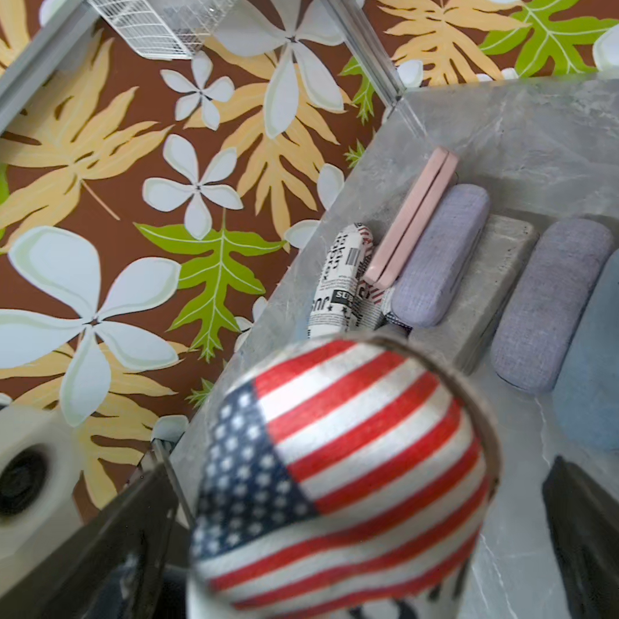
[request] Estimate the distance from the camera to the pink case at (436,178). Answer in inches. Answer in JSON.
[reply] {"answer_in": 16.8}
[request] Could you work out how far sideways the hand must move to line up with the pink case at (436,178) in inches? Answer in JSON. Use signs: + is left.
[reply] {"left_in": -3.7}
